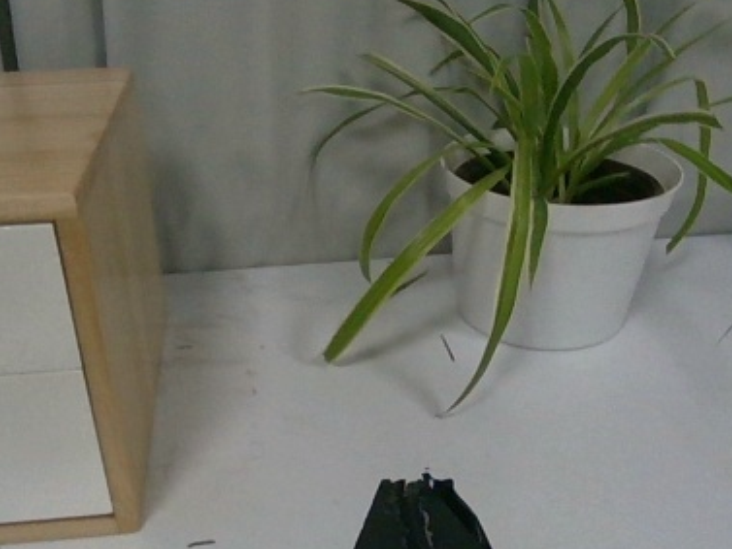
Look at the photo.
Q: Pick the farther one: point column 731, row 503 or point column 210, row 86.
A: point column 210, row 86
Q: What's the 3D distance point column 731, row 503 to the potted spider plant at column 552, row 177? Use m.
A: 0.264 m
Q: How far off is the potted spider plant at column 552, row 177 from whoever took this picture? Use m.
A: 0.609 m
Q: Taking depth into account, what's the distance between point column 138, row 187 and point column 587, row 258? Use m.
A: 0.327 m
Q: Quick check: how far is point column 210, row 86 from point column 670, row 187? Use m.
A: 0.370 m
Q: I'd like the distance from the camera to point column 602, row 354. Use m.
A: 0.618 m
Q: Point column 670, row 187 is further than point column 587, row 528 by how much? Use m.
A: 0.158 m
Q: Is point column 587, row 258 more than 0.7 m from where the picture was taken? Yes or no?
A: no
